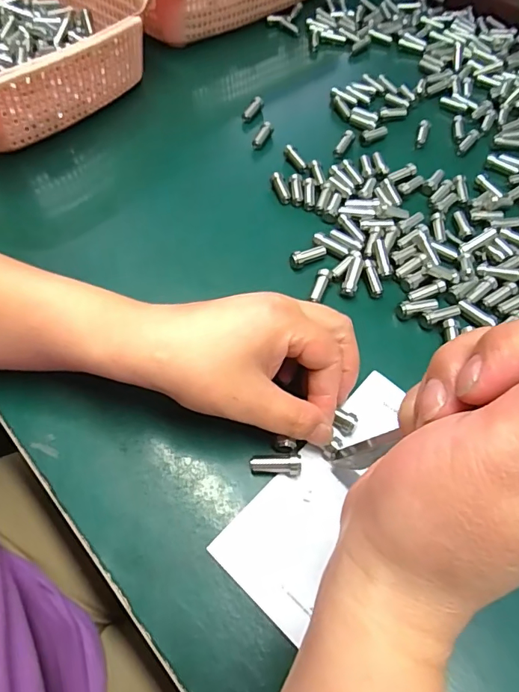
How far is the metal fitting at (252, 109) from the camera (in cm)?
42.7
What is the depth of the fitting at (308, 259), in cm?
33.4
